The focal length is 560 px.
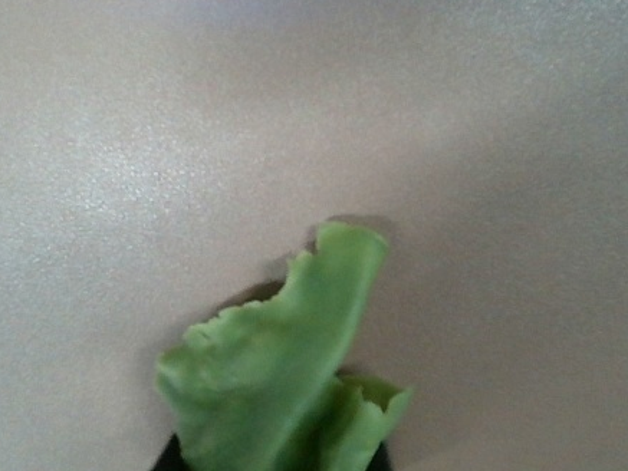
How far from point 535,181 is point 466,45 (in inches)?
1.47

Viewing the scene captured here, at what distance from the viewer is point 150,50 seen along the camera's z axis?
0.13m

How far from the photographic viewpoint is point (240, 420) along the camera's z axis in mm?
127

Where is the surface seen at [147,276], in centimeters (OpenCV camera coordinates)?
(-4.4, 1.1, 14.6)

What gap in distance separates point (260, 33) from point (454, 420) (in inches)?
4.49

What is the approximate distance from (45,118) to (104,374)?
6.9 centimetres

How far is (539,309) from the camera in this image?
0.481 ft

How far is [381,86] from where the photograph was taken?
135mm

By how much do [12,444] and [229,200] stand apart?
98 mm

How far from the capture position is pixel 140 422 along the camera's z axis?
0.16 m

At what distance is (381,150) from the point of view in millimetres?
138

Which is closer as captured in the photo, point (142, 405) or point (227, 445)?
point (227, 445)

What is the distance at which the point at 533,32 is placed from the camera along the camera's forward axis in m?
0.13

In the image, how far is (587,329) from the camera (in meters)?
0.15

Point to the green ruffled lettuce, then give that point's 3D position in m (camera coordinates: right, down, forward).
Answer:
[280,372], at (-0.008, 0.032, 0.128)

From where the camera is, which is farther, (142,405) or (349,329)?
(142,405)

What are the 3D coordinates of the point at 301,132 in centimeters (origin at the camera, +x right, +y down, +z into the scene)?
(-0.3, -2.5, 13.7)
